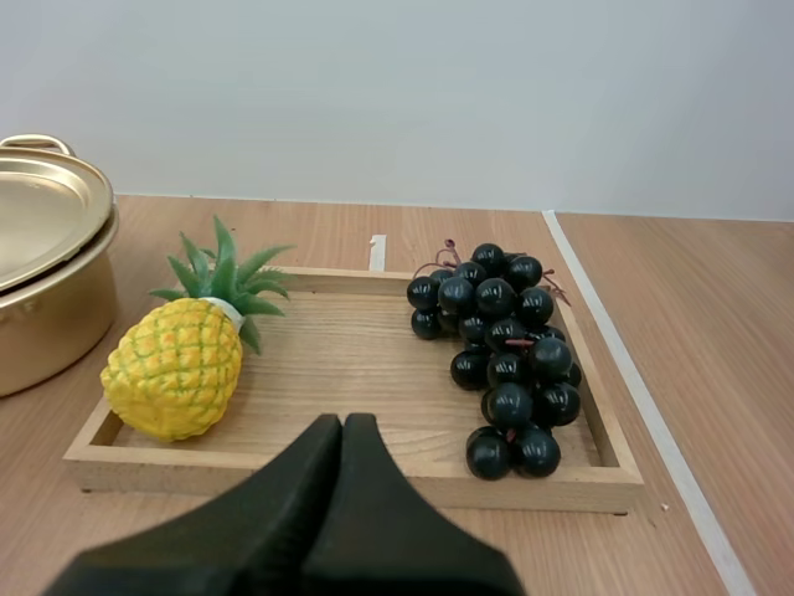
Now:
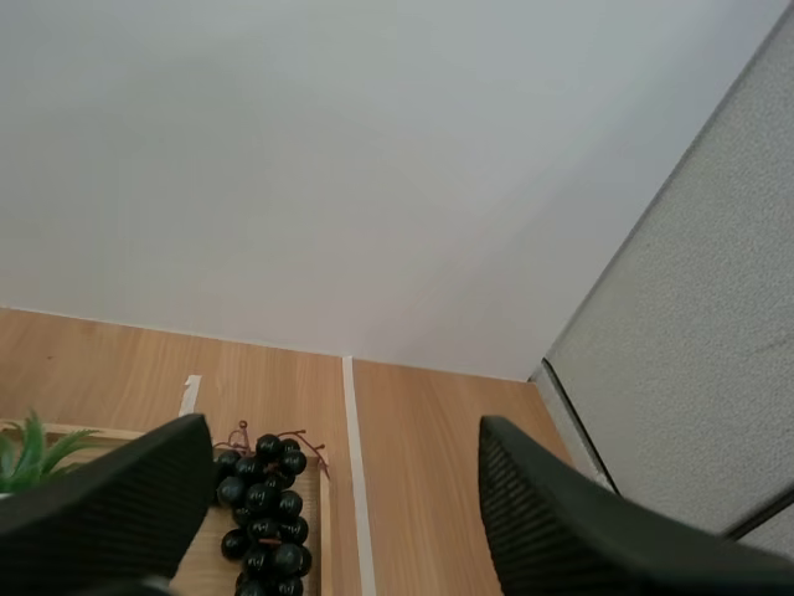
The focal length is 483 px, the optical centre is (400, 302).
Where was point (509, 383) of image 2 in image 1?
[772, 224]
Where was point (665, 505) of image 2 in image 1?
out of view
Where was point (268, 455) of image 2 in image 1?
[490, 266]
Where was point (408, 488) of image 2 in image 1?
[674, 327]
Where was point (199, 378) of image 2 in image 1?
[383, 236]
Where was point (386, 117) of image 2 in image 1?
out of view
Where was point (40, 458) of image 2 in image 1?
[233, 267]
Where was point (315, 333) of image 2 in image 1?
[507, 182]
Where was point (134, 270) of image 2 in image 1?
[301, 125]
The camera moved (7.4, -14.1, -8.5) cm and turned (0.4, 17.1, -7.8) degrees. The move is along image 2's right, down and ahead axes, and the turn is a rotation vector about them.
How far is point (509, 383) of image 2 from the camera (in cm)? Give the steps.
Same point in image 1: (772, 224)
Lens distortion: small
With the camera's turn undone = (772, 224) rotated by (-0.4, -17.1, 7.8) degrees = (586, 274)
Disparity in y = 274 - 383 = -109 px
Pixels from centre = 274 - 302 = -28 px
Depth = (focal length * move down - pixels from centre * move ahead) / disparity = (483 * (-14.1) - (-28) * (-8.5)) / (-109) = (-6810.3 - 238) / (-109) = -7048.3 / (-109) = 64.7 cm
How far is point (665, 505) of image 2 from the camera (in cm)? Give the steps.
Same point in image 1: out of view, so can't triangulate
Depth ≈ 46.5 cm
